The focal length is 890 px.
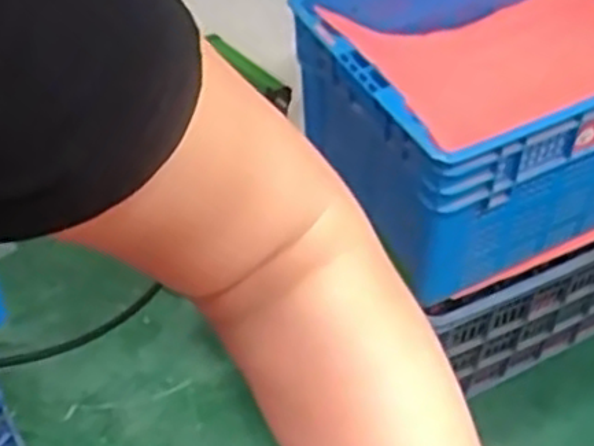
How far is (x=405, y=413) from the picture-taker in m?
0.306

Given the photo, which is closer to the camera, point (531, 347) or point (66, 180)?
point (66, 180)

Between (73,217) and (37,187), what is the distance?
0.018 m

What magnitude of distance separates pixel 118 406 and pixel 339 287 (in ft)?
3.895

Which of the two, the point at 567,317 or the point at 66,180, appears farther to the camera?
the point at 567,317

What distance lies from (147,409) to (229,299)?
3.818ft

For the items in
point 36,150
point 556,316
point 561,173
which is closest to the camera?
point 36,150

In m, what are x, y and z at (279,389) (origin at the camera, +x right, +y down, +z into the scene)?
(-0.007, 0.062, 0.331)

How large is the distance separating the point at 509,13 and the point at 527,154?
31.3 cm

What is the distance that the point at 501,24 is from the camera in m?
1.251

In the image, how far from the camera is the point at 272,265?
12.33 inches

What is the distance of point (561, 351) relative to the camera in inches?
58.03

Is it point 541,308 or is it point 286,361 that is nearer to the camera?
point 286,361

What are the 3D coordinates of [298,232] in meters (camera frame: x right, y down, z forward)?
(0.001, 0.003, 0.311)

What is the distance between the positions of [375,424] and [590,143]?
34.83 inches

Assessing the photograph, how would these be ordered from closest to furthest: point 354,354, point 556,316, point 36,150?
point 36,150 → point 354,354 → point 556,316

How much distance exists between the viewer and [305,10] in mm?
1138

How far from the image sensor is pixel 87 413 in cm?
141.9

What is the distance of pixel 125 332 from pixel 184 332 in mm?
100

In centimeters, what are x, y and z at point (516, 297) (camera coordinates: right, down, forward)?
(32.4, 11.0, 129.3)

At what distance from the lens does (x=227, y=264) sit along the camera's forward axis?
12.29 inches

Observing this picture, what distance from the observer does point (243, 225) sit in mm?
304

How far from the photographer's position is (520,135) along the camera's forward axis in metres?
1.003
